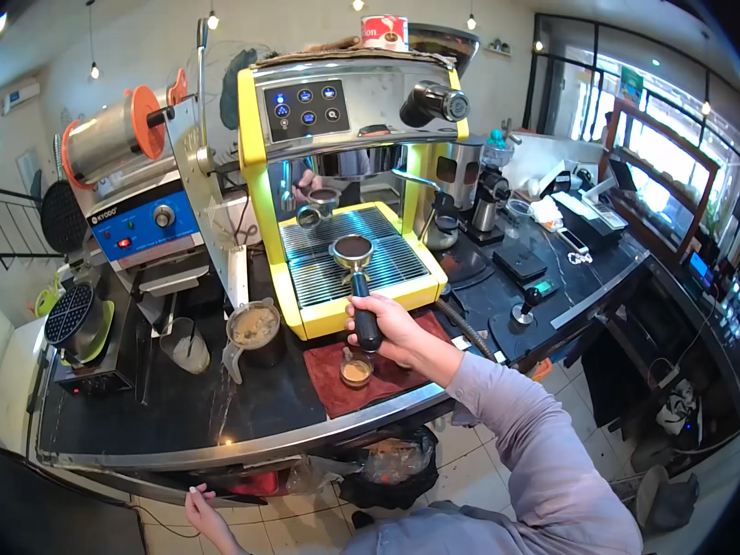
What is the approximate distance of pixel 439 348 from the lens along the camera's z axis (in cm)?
35.5

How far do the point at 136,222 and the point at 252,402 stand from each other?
14.85 inches

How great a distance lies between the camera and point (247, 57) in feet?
6.697

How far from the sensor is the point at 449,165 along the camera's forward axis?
57.4 cm

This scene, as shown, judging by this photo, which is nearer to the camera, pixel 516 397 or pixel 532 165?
pixel 516 397

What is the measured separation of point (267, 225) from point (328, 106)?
10.33 inches

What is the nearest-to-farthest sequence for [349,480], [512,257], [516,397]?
[516,397] → [512,257] → [349,480]

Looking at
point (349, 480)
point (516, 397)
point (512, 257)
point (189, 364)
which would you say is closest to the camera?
point (516, 397)

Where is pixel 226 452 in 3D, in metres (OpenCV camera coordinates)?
(-0.241, 0.302, 0.376)

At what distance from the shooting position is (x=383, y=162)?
1.326 ft

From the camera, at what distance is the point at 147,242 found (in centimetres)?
36.0

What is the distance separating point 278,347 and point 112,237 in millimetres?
386

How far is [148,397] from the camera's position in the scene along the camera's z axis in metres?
0.410

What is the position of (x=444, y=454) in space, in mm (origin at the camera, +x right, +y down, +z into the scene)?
(379, 864, 1168)

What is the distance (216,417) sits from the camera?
0.427 metres

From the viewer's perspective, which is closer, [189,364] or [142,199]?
[142,199]

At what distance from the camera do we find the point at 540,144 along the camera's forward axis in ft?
2.872

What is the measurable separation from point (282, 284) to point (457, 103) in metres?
0.412

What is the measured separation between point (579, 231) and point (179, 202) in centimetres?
114.7

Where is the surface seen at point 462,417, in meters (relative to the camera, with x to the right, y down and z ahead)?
(0.158, 0.233, 0.419)

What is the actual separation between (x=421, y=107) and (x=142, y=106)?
0.378 meters

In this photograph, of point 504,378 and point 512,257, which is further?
point 512,257

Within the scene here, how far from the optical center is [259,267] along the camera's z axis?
787 millimetres
